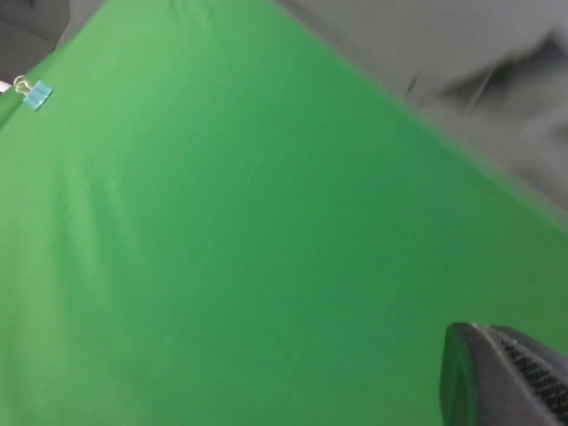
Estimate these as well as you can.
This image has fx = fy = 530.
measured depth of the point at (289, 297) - 69.0 centimeters
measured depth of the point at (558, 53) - 267.0 centimeters
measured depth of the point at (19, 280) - 60.7 centimeters
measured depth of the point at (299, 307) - 69.2 centimeters
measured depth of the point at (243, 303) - 67.3 centimeters
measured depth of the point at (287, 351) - 68.4 centimeters
